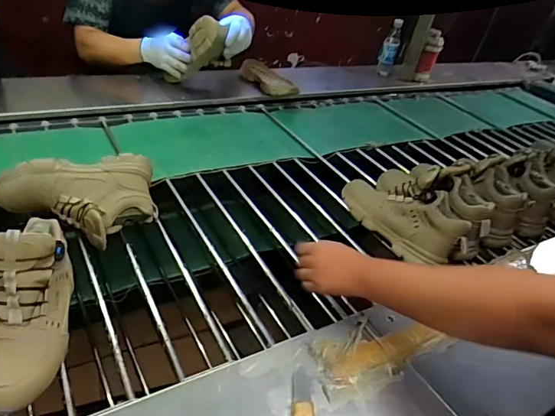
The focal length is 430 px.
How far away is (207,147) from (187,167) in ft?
0.320

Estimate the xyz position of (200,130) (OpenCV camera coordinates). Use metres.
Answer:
(-0.207, -0.207, 1.145)

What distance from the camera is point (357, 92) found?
5.220ft

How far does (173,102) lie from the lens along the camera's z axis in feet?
3.951

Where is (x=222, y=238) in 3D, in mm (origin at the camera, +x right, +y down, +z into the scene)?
(-174, 97, 1347)

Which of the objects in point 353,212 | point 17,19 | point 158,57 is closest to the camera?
point 353,212

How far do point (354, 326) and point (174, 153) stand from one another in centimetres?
63.2

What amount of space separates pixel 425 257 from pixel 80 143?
81.5 cm

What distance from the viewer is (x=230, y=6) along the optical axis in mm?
1449

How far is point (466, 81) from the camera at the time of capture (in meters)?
1.928

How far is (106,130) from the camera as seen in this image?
108.1 cm

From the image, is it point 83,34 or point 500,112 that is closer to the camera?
point 83,34

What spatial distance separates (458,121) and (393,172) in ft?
2.102

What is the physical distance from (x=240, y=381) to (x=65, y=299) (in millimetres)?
269

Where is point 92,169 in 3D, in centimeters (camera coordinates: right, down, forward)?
(-33.9, -7.1, 77.2)

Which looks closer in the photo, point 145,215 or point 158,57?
point 145,215

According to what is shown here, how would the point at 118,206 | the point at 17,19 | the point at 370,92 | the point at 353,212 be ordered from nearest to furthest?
the point at 118,206 < the point at 353,212 < the point at 370,92 < the point at 17,19

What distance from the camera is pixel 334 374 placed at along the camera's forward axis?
58.2 centimetres

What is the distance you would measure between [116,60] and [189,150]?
0.481 metres

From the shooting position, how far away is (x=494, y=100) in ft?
6.012

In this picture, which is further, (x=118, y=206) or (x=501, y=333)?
(x=118, y=206)

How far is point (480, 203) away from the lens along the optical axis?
2.761ft

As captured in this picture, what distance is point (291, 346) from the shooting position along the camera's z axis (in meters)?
0.613
